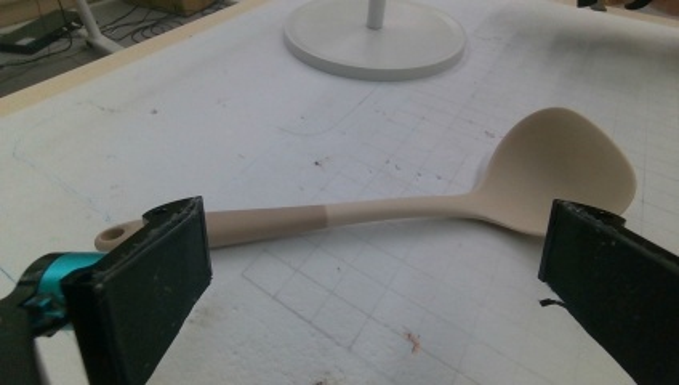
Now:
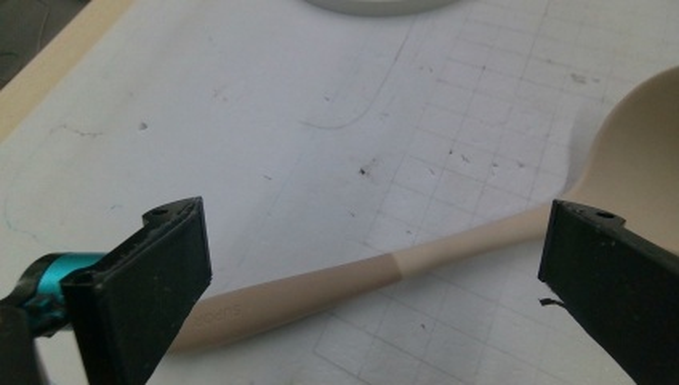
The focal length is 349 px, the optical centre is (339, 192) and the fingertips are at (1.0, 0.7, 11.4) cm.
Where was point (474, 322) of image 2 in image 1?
[381, 272]
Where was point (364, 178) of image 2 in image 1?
[316, 167]
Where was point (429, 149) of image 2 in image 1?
[372, 158]
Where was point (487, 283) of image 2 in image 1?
[397, 246]
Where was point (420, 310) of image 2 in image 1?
[338, 257]
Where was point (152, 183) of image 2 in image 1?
[148, 147]
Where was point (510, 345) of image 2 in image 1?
[407, 291]
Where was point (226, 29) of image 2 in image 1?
[239, 68]
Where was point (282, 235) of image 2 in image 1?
[241, 192]
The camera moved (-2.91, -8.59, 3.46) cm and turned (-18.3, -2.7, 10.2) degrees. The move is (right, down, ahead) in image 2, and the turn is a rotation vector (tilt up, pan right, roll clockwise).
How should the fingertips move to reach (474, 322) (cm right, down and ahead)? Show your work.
Match in image 1: (381, 272)
Lens distortion: small
With the camera's turn undone = (381, 272) rotated by (18.3, 2.7, -10.2) degrees = (400, 150)
Shift in y = 150 − 322 = -172 px
Pixels from centre = 150 − 192 = -42 px
Depth = (focal length × move down − pixels from centre × move ahead) ÷ shift = (349 × (-8.59) − (-42) × 3.46) ÷ (-172) = (-2997.91 − (-145.32)) ÷ (-172) = -2852.59 ÷ (-172) = 16.6 cm
Right of the camera = (x − centre x) × depth ÷ focal length = (474 − 339) × 16.6 ÷ 349 = 6.4 cm
Down from the camera = (y − centre y) × depth ÷ focal length = (322 − 192) × 16.6 ÷ 349 = 6.2 cm
Offset = (right, down, depth) − fingertips = (6.4, 6.2, 16.6) − (1.0, 0.7, 11.4) = (5.4, 5.5, 5.2) cm
Would the fingertips close on that exact spot? no
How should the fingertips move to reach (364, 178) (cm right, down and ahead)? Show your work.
Match in image 1: (316, 167)
Lens distortion: small
With the camera's turn undone = (316, 167) rotated by (18.3, 2.7, -10.2) degrees = (317, 52)
Shift in y = 52 − 178 = -126 px
Pixels from centre = 52 − 192 = -140 px
Depth = (focal length × move down − pixels from centre × move ahead) ÷ shift = (349 × (-8.59) − (-140) × 3.46) ÷ (-126) = (-2997.91 − (-484.4)) ÷ (-126) = -2513.51 ÷ (-126) = 19.9 cm
Right of the camera = (x − centre x) × depth ÷ focal length = (364 − 339) × 19.9 ÷ 349 = 1.4 cm
Down from the camera = (y − centre y) × depth ÷ focal length = (178 − 192) × 19.9 ÷ 349 = -0.8 cm
Offset = (right, down, depth) − fingertips = (1.4, -0.8, 19.9) − (1.0, 0.7, 11.4) = (0.4, -1.5, 8.5) cm
Would the fingertips close on that exact spot? no
